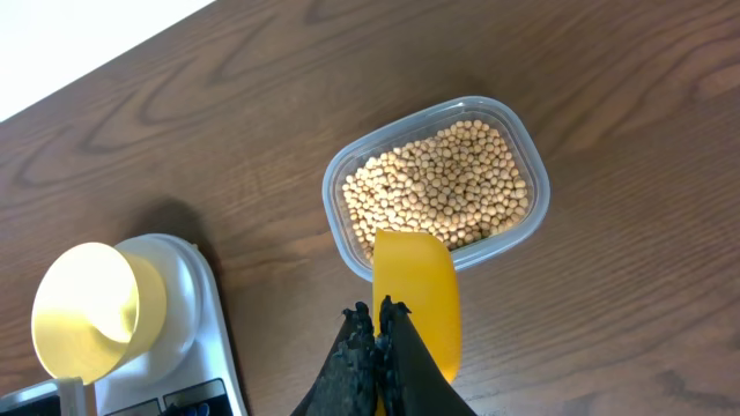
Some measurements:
Which is nearest the camera out of the surface at (285, 106) and the surface at (152, 53)?
[a] the surface at (152, 53)
[b] the surface at (285, 106)

b

Is the surface at (98, 75) less than 100 cm away from where the picture was taken?
[a] Yes
[b] No

a

Not the pixel distance, the real one: how far is the surface at (152, 53) from the surface at (176, 99)?
[a] 8 cm
[b] 14 cm
[c] 22 cm
[d] 37 cm

a

How far into the scene is the surface at (516, 376), counting from the camera?
[a] 30 cm
[b] 62 cm
[c] 15 cm

a

How far is the surface at (285, 106) away from the surface at (98, 75)?
[a] 28 cm
[b] 46 cm

a

distance the surface at (516, 376) and the surface at (267, 44)
[a] 42 cm
[b] 9 cm
[c] 19 cm

a

In this picture, how far from the camera is the surface at (176, 99)?
[a] 24 cm
[b] 45 cm
[c] 13 cm

b

please estimate depth for the surface at (178, 52)
[a] 26 cm
[b] 46 cm
[c] 83 cm

b

